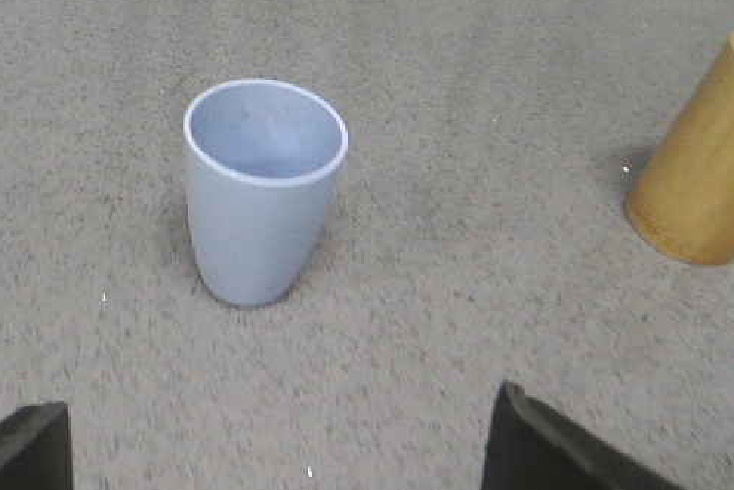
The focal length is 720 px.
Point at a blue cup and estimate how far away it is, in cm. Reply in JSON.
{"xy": [268, 144], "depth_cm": 39.1}
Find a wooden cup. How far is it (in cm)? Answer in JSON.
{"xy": [688, 200], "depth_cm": 45.1}
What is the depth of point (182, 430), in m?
0.354
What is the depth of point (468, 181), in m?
0.506
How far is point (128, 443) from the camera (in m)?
0.345
